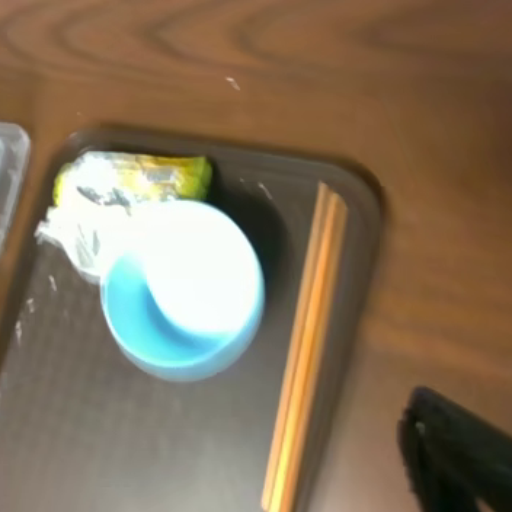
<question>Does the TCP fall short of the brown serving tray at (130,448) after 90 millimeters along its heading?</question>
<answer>Yep</answer>
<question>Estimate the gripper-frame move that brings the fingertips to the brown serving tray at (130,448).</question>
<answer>49 millimeters to the left, 223 millimeters down and 208 millimeters forward</answer>
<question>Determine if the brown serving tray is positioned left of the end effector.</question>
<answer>Yep</answer>
